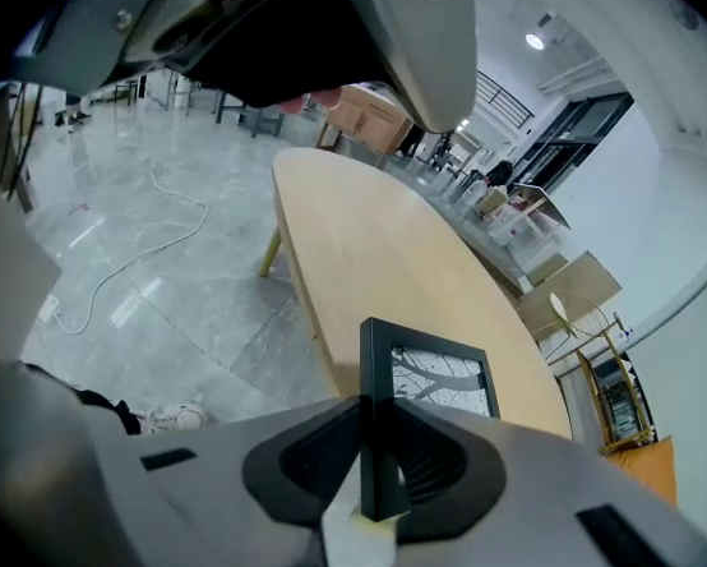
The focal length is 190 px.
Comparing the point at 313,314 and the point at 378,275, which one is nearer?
the point at 313,314

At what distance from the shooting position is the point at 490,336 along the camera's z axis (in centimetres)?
27.8

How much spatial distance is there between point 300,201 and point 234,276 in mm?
542

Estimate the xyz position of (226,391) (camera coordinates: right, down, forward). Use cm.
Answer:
(-36.1, 28.9, 44.4)

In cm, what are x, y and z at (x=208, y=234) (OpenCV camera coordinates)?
(-62.9, -22.1, 74.3)

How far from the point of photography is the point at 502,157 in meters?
4.576

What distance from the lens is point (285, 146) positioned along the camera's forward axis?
1793mm

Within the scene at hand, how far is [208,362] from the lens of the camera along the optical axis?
1.542 feet

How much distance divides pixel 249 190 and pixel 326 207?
1036 millimetres

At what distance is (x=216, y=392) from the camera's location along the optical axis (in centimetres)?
43.0

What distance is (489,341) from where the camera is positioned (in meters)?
0.267

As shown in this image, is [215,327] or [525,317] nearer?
[215,327]

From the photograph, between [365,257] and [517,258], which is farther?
[517,258]

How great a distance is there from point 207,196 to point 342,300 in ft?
3.745

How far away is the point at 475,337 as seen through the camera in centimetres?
25.7

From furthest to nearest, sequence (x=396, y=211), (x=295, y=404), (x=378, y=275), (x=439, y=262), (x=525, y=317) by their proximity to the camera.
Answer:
(x=525, y=317) > (x=295, y=404) > (x=396, y=211) > (x=439, y=262) > (x=378, y=275)

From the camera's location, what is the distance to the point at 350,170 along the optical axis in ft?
1.611

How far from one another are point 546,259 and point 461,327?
2.455 meters

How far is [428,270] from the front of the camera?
0.319m

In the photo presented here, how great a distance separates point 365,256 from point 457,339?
0.174 metres

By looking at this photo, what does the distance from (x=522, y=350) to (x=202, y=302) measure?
90.9cm

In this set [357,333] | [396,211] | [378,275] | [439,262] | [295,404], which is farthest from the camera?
[295,404]

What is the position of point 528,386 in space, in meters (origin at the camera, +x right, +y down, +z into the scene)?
(0.321, 0.185, 0.240)
